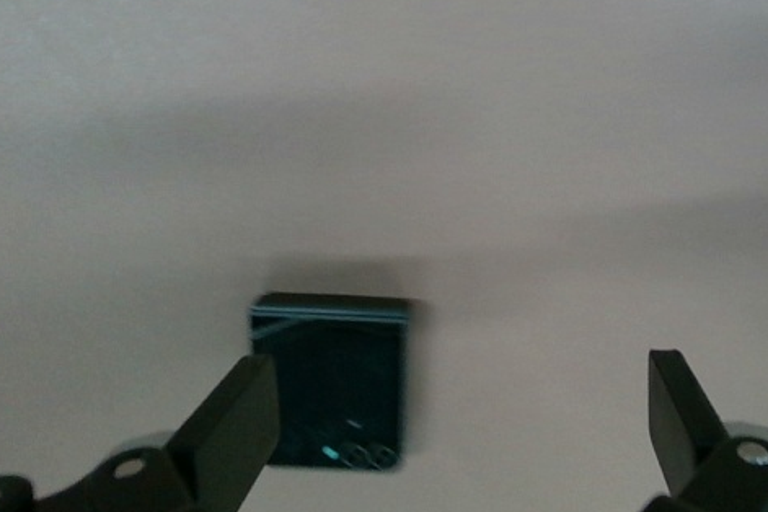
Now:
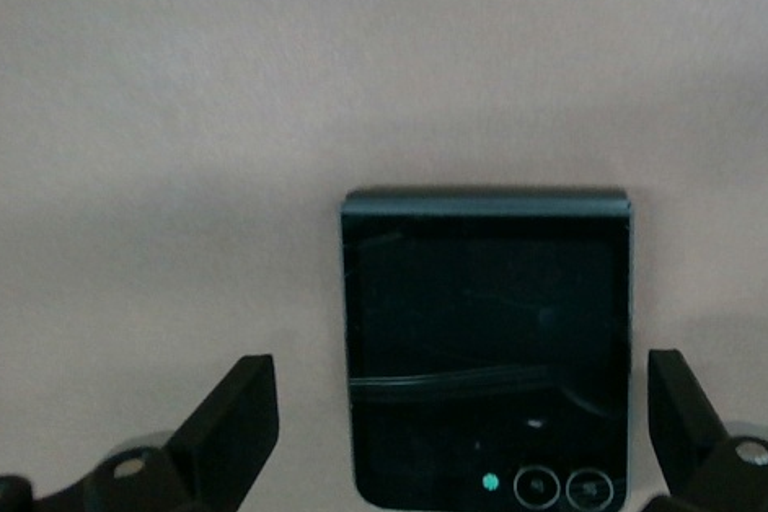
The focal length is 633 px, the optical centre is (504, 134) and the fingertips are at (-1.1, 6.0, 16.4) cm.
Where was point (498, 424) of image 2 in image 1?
[335, 424]
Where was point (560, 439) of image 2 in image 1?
[368, 433]
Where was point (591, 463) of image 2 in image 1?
[384, 445]
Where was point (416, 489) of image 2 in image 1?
[288, 455]
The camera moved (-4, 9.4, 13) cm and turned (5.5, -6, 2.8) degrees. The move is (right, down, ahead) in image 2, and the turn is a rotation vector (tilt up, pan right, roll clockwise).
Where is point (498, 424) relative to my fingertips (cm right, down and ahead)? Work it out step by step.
Match in image 1: (335, 424)
Lens distortion: small
Without the rotation = (335, 424) rotated by (-5.5, 6, -2.8) degrees = (414, 501)
Parallax in x = 414 - 498 = -84 px
Pixels from centre = 414 - 504 = -90 px
Depth = (focal length · move right - pixels from centre · move ahead) / parallax = (633 · (-4) - (-90) · 13) / (-84) = (-2532 - (-1170)) / (-84) = -1362 / (-84) = 16.2 cm
Right of the camera = (x - centre x) · depth / focal length = (498 - 504) · 16.2 / 633 = -0.2 cm
Down from the camera = (y - centre y) · depth / focal length = (424 - 134) · 16.2 / 633 = 7.4 cm
Offset = (right, down, depth) - fingertips = (-0.2, 7.4, 16.2) - (-1.1, 6.0, 16.4) = (0.9, 1.4, -0.2) cm
If I closed now, would that point be between the fingertips? maybe
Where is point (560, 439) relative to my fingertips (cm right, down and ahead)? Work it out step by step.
Match in image 1: (368, 433)
Lens distortion: small
Without the rotation = (368, 433) rotated by (-5.5, 6, -2.8) degrees = (448, 510)
Parallax in x = 448 - 560 = -112 px
Pixels from centre = 448 - 504 = -56 px
Depth = (focal length · move right - pixels from centre · move ahead) / parallax = (633 · (-4) - (-56) · 13) / (-112) = (-2532 - (-728)) / (-112) = -1804 / (-112) = 16.1 cm
Right of the camera = (x - centre x) · depth / focal length = (560 - 504) · 16.1 / 633 = 1.4 cm
Down from the camera = (y - centre y) · depth / focal length = (439 - 134) · 16.1 / 633 = 7.8 cm
Offset = (right, down, depth) - fingertips = (1.4, 7.8, 16.1) - (-1.1, 6.0, 16.4) = (2.5, 1.8, -0.3) cm
If I closed now, would that point be between the fingertips? no
